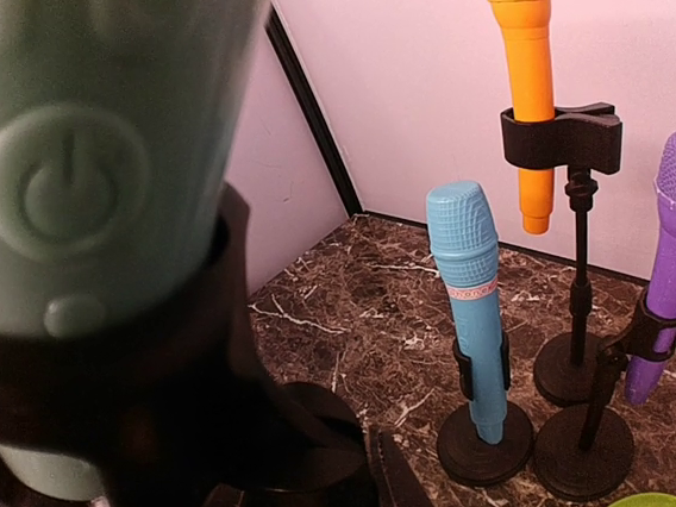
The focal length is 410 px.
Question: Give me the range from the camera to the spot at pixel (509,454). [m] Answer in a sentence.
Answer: The spot at pixel (509,454) lies at roughly 0.375 m from the camera.

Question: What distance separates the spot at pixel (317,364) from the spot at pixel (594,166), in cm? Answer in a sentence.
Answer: As the crow flies, the spot at pixel (317,364) to the spot at pixel (594,166) is 48.7 cm.

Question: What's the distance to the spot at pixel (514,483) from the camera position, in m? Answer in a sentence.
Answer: The spot at pixel (514,483) is at a depth of 0.358 m.

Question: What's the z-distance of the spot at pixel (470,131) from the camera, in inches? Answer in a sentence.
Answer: The spot at pixel (470,131) has a depth from the camera of 24.4 in.

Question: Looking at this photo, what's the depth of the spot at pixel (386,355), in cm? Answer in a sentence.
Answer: The spot at pixel (386,355) sits 58.7 cm from the camera.

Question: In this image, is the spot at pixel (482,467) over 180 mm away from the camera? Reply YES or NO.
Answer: YES.

